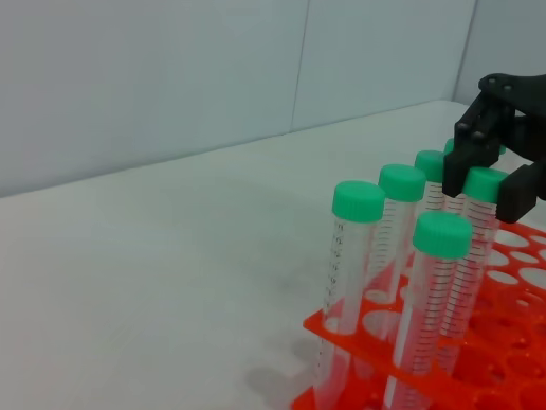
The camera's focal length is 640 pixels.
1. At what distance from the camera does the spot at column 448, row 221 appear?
The camera is separated from the spot at column 448, row 221 by 0.242 m.
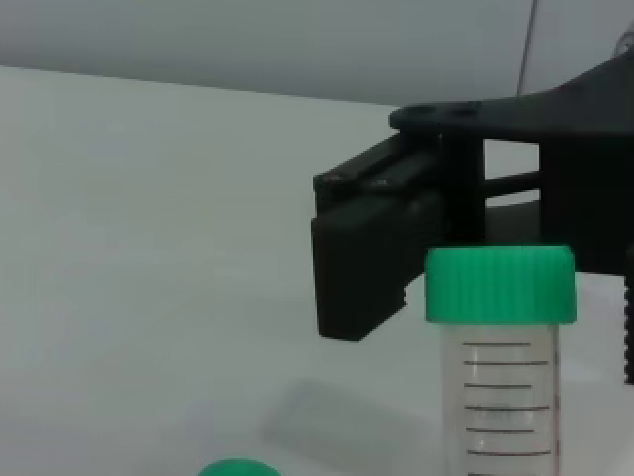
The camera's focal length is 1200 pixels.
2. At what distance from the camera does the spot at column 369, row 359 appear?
The camera is separated from the spot at column 369, row 359 by 0.517 m.
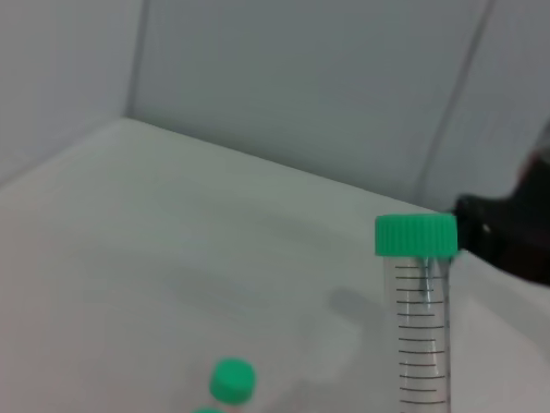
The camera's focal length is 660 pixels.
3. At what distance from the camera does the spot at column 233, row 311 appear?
The camera is separated from the spot at column 233, row 311 by 0.551 m.
